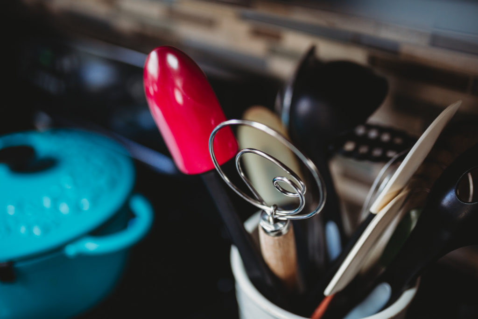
<question>How wide is the light wood handle at 281,256, for grasping purposes?</question>
<answer>2.4 cm.</answer>
<question>Compute the norm of the vector from the stainless steel wire loop at 277,180 to the black ladle at 328,113.</question>
<answer>10.7 cm.</answer>
<question>Now find how far the light wood handle at 281,256 is from the pot handle at 118,237.</question>
<answer>15.7 cm.</answer>
<question>Depth of the light wood handle at 281,256 from the viewer?</question>
<answer>39.7 cm.</answer>
